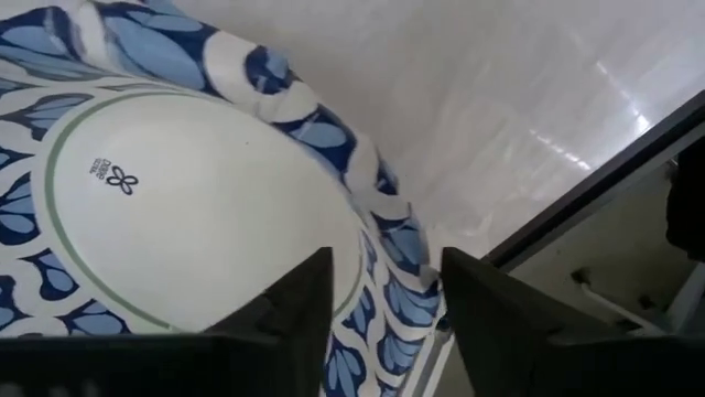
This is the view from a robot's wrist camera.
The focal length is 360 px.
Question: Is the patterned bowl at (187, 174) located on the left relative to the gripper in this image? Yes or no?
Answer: yes

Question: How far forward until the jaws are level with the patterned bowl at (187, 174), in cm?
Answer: 3 cm

